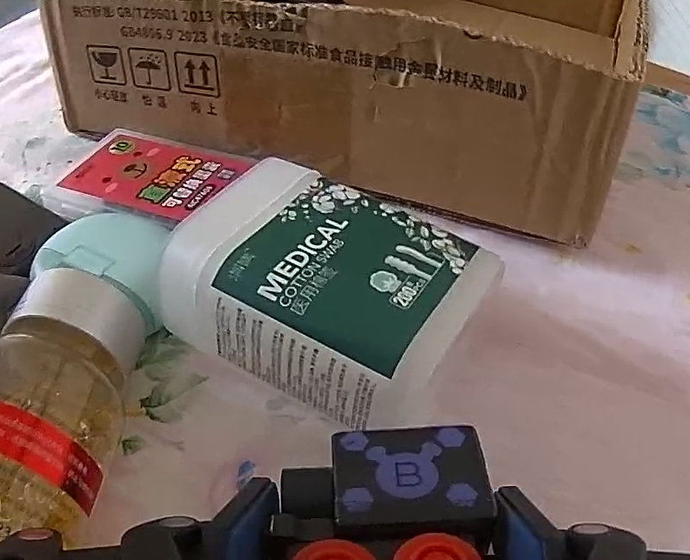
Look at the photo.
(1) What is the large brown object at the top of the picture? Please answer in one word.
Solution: Box
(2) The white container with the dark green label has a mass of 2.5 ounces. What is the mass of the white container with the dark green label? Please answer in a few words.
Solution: 2.5 ounces
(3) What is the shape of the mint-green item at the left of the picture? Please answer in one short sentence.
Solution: The mint-green item is round.
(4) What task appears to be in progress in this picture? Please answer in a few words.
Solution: Handling objects on a table
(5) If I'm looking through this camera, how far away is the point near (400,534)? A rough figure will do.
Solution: The camera is 11 cm from the point near (400,534).
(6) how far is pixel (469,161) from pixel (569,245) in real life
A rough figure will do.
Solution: About 5 cm.
